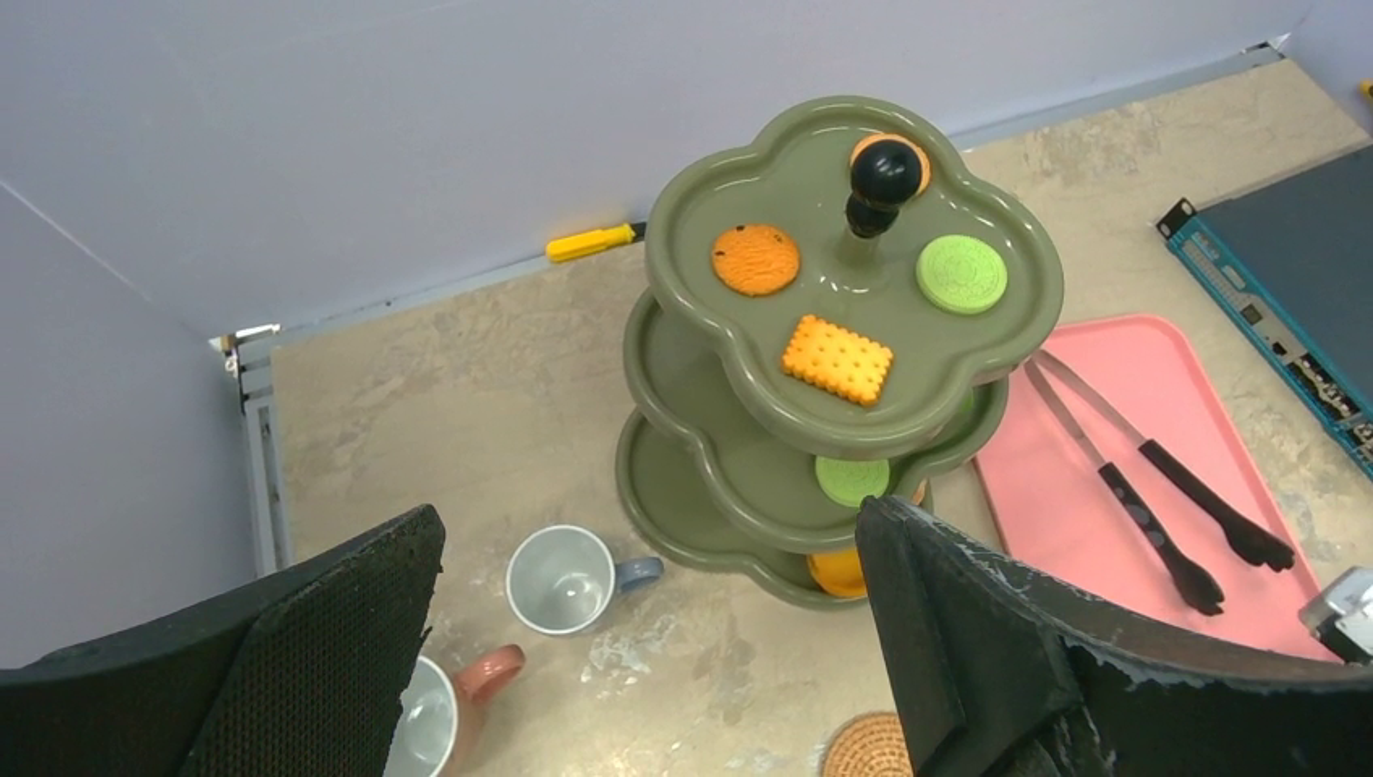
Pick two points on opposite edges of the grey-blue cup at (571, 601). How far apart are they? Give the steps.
Real span ~ 6.9 cm
Endpoints: (558, 636), (597, 538)
Span in the image = sqrt((597 - 558)**2 + (636 - 538)**2) = 105 px
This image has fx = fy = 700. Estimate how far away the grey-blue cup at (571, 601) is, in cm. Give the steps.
Distance = focal length * real span / span in the image = 700 * 6.9 / 105 = 46.0 cm
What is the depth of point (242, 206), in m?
0.515
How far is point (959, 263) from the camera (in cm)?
34.5
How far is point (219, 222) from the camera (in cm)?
51.9
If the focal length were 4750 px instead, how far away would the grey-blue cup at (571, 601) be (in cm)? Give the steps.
Distance = focal length * real span / span in the image = 4750 * 6.9 / 105 = 312.1 cm
